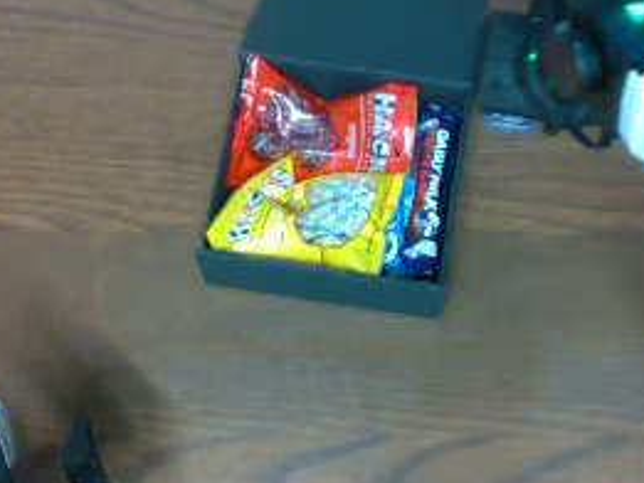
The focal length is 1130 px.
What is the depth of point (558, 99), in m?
0.715
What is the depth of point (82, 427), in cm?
75.2
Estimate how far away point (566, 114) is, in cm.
77.2
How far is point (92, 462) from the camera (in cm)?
71.5
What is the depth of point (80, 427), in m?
0.753
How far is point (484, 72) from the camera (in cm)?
76.0
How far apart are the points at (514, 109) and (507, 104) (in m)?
0.006
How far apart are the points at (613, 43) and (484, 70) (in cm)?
18.9
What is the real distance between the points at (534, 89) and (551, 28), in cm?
4.1
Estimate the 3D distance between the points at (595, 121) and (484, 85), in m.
0.083
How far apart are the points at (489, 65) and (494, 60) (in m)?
0.005
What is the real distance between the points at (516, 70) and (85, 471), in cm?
38.8
